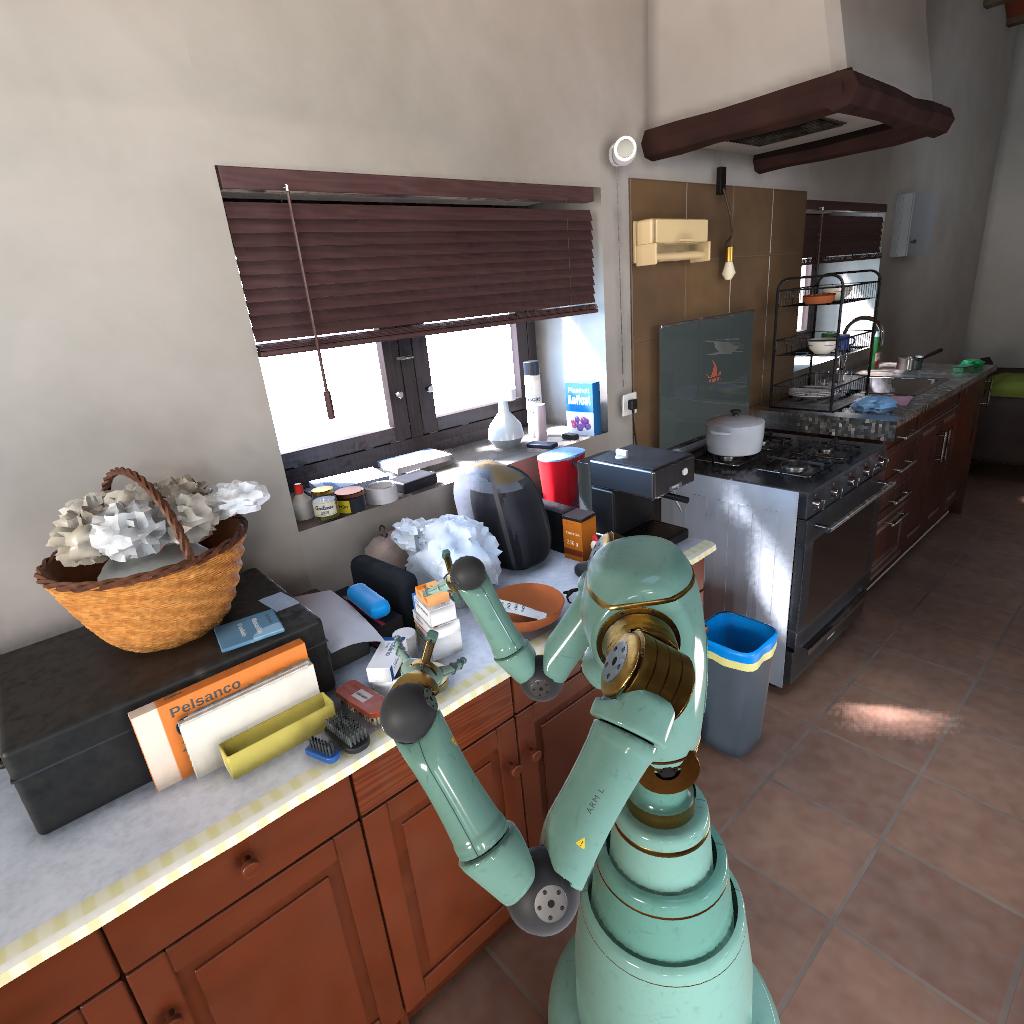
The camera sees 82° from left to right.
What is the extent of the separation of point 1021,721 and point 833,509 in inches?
38.32

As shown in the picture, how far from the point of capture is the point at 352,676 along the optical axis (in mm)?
1295

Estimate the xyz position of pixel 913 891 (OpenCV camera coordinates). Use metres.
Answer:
(1.065, 1.007, 1.565)

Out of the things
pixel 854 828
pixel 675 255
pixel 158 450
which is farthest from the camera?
pixel 675 255

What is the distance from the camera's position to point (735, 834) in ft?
5.81

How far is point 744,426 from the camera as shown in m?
2.29

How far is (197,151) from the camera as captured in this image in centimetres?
122.8

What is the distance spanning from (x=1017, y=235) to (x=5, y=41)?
257.72 inches

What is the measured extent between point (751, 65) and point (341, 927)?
250.0 centimetres

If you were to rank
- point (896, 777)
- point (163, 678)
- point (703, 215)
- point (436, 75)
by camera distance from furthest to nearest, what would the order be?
1. point (703, 215)
2. point (896, 777)
3. point (436, 75)
4. point (163, 678)

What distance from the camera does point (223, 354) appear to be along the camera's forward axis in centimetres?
134.0

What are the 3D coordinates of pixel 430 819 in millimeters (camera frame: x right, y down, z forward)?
(-173, 654, 1256)

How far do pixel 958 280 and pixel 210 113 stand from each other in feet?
18.77

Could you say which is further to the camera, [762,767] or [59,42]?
[762,767]

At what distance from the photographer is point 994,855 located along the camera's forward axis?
1638 millimetres

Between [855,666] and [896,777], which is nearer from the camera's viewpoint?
[896,777]

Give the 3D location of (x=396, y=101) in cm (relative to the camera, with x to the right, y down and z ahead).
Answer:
(-29.0, -103.1, 148.1)

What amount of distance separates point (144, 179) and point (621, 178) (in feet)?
4.94

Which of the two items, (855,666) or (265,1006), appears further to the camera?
(855,666)

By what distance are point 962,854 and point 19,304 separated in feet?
8.58

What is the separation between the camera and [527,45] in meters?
1.70

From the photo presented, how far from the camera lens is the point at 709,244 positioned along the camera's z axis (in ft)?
7.54

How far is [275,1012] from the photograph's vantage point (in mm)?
1092
